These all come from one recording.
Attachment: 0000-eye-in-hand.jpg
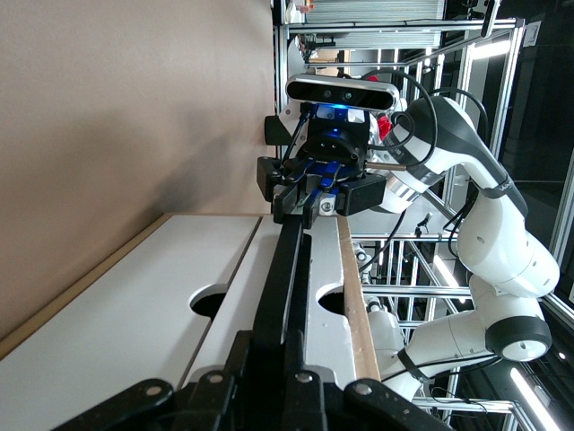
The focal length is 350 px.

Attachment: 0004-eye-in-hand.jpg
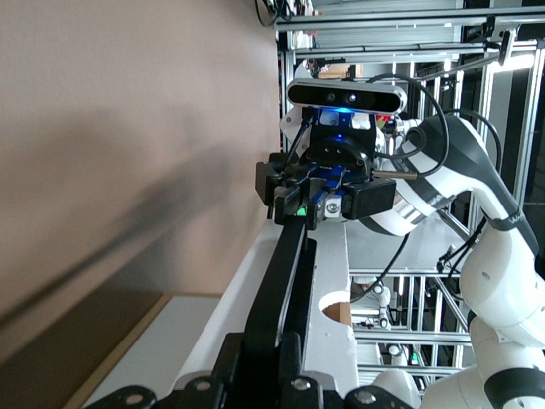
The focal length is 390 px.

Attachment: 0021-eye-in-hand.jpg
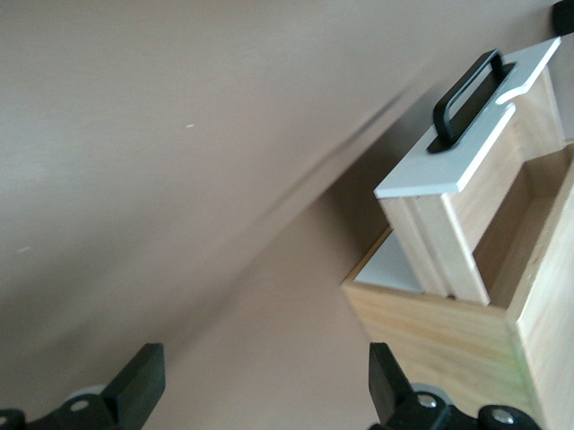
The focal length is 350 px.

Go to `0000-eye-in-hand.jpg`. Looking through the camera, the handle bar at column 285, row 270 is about 0.198 m away.
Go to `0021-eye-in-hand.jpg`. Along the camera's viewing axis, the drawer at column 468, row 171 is 0.271 m out.
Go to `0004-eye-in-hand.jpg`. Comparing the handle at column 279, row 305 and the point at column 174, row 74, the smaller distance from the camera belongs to the handle at column 279, row 305.
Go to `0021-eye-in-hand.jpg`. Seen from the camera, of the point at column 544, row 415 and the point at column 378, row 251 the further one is the point at column 378, row 251.
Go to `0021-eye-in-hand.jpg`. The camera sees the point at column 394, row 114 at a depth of 0.525 m.
